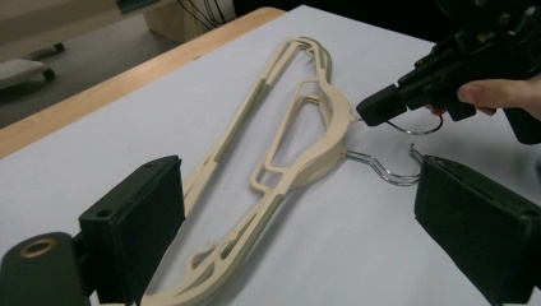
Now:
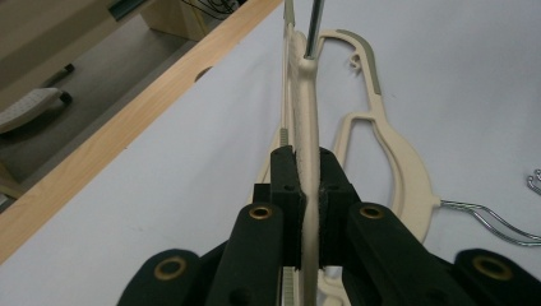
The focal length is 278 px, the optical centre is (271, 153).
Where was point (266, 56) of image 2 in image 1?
[251, 52]
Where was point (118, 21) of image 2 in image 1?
[123, 13]
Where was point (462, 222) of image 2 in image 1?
[362, 168]
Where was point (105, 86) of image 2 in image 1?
[93, 71]
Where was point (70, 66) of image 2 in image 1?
[60, 46]
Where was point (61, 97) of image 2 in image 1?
[45, 73]
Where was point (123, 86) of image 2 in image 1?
[111, 74]
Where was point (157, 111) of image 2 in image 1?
[155, 77]
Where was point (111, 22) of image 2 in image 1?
[116, 13]
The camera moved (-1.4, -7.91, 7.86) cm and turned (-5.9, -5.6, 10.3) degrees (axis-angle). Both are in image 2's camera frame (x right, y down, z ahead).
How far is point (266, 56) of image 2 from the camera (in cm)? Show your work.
Same point in image 1: (251, 52)
Lens distortion: small
Corrected for the turn = (251, 52) rotated by (5.9, 5.6, -10.3) degrees = (257, 22)
Disparity in y = 22 - 56 = -34 px
Pixels from centre = 22 - 153 = -131 px
Depth = (focal length * move down - pixels from centre * move ahead) / disparity = (278 * (-7.91) - (-131) * 7.86) / (-34) = (-2198.98 - (-1029.66)) / (-34) = -1169.32 / (-34) = 34.4 cm
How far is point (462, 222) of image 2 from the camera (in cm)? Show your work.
Same point in image 1: (362, 168)
Lens distortion: small
Corrected for the turn = (362, 168) rotated by (5.9, 5.6, -10.3) degrees = (392, 120)
Disparity in y = 120 - 222 = -102 px
Pixels from centre = 120 - 153 = -33 px
Depth = (focal length * move down - pixels from centre * move ahead) / disparity = (278 * (-7.91) - (-33) * 7.86) / (-102) = (-2198.98 - (-259.38)) / (-102) = -1939.6 / (-102) = 19.0 cm
